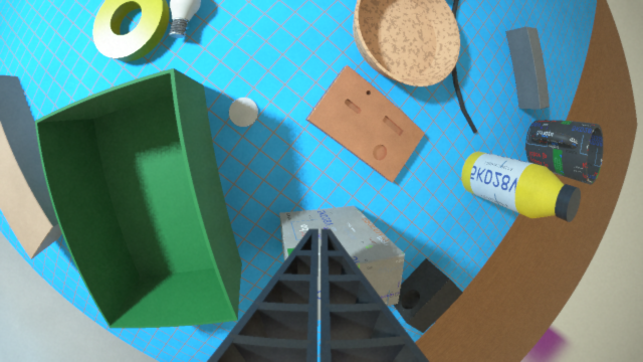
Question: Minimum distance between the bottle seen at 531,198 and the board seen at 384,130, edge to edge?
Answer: 0.07 meters

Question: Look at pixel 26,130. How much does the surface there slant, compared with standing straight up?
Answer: 0 degrees

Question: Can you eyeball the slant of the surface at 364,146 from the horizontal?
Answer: 0 degrees

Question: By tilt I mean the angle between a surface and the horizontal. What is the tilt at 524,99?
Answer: 90 degrees

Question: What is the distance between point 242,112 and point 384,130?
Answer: 0.12 meters

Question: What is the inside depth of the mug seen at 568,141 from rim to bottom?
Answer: 0.10 meters

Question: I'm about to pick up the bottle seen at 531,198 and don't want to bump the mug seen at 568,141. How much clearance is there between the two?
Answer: 0.06 meters

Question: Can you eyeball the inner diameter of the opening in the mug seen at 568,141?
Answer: 0.07 meters

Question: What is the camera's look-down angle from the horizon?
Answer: 72 degrees

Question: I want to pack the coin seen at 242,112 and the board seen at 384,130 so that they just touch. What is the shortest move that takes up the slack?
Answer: 0.04 meters

